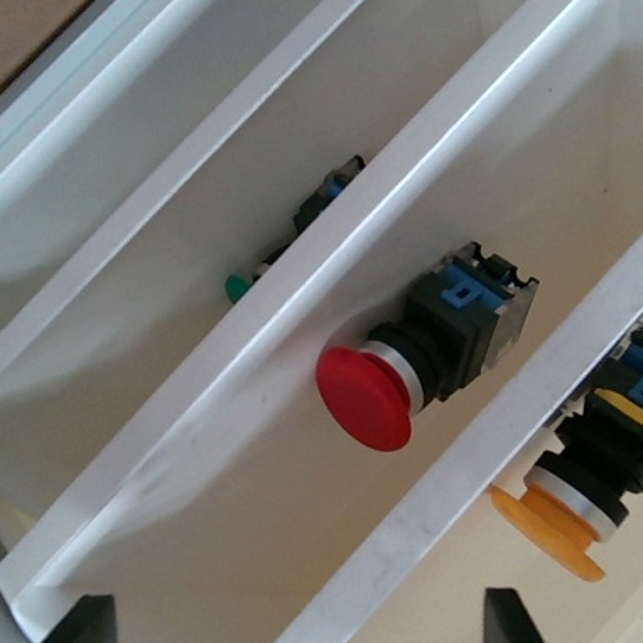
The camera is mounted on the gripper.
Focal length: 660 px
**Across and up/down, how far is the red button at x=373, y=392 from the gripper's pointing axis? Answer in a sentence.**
In gripper coordinates, pointing the fingers straight at the red button at x=373, y=392 calls for a shift of 1.9cm to the right and 4.9cm up.

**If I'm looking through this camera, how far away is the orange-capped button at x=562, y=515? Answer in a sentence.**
The orange-capped button at x=562, y=515 appears at a camera distance of 18.7cm.

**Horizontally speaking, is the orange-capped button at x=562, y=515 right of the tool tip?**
yes

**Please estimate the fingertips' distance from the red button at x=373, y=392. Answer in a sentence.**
The red button at x=373, y=392 lies roughly 6.7cm from the fingertips.

